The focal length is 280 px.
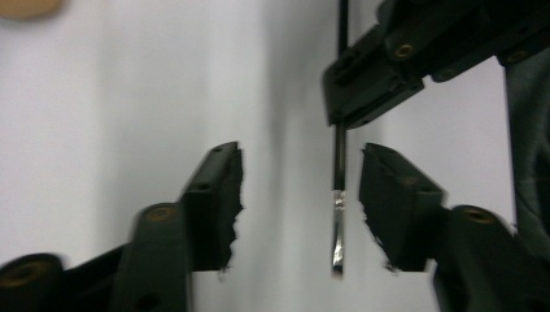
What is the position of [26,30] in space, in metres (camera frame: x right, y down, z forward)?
(-0.176, -0.089, 0.198)

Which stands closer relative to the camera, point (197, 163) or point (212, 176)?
point (212, 176)

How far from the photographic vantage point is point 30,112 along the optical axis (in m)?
0.194

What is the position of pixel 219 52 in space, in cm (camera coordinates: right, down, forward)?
(-3.9, -7.3, 19.8)

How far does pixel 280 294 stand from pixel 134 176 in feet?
0.417

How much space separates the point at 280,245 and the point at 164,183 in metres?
0.089

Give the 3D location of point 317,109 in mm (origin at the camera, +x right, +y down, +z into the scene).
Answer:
(29, -32, 195)

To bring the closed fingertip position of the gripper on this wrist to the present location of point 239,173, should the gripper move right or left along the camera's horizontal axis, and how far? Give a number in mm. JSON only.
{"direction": "left", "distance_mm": 23}

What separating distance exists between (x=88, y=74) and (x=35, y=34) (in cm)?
4.8

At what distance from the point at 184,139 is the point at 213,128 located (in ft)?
0.069

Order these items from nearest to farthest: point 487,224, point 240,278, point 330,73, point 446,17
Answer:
point 487,224 < point 446,17 < point 330,73 < point 240,278

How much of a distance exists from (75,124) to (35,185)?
0.049 m

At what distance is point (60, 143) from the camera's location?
0.193m

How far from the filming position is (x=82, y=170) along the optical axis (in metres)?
0.192

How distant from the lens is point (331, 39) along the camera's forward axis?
0.199m

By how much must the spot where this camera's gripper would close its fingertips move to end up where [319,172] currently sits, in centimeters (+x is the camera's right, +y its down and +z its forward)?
(2.1, 0.3, 7.9)

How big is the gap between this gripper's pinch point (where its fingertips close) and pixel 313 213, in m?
0.085

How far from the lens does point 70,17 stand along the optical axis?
19.9 centimetres

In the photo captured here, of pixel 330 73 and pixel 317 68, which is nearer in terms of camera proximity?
pixel 330 73

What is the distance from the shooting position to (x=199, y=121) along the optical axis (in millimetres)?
194

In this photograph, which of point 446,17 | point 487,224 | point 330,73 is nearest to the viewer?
point 487,224

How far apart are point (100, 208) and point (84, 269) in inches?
5.80

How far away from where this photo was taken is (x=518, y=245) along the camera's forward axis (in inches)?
2.35

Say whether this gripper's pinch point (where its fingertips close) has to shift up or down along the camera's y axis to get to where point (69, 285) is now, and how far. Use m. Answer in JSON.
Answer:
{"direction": "down", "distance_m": 0.020}

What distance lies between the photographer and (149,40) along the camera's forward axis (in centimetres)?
19.8

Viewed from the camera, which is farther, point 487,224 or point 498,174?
point 498,174

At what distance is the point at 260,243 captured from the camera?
0.189 meters
